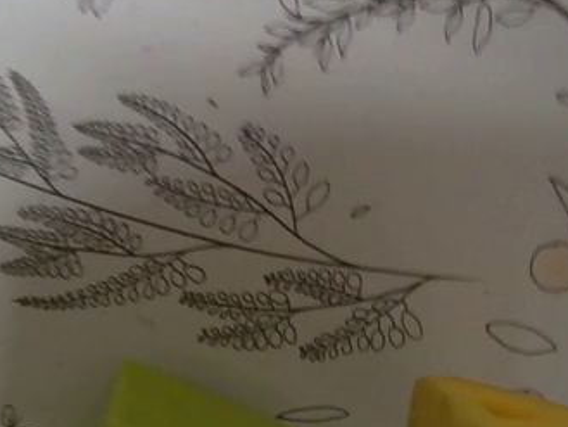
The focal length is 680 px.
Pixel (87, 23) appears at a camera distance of 3.6 inches.
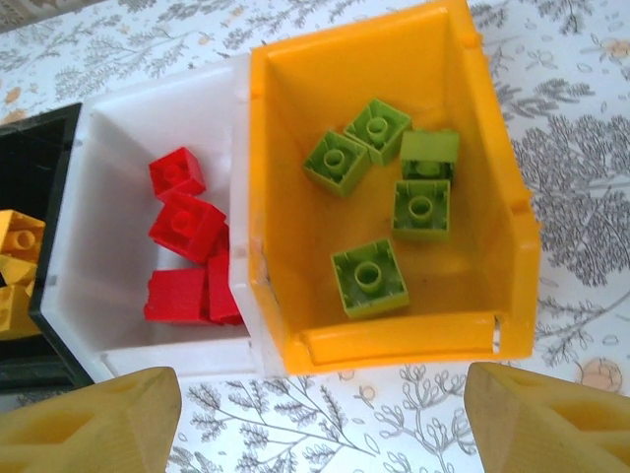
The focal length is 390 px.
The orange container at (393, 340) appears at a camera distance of 7.2 inches.
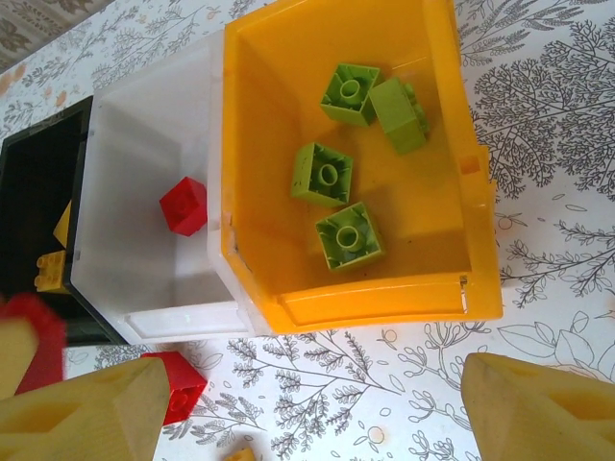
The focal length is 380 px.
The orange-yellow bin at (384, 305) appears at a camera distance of 7.3 inches.
